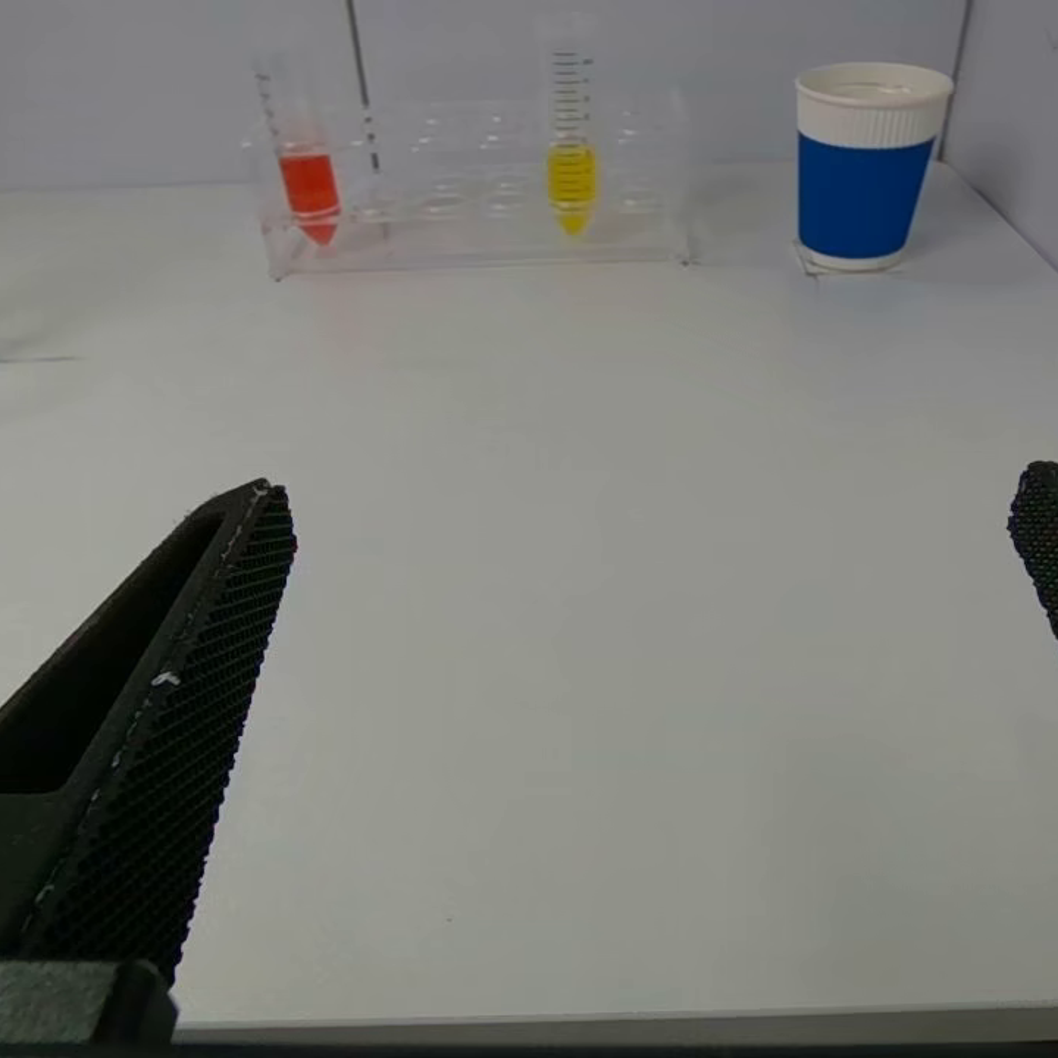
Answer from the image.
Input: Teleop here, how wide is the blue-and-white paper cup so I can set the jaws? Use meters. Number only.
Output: 0.063
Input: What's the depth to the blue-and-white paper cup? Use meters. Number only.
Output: 0.453
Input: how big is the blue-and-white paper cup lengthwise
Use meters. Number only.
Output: 0.108
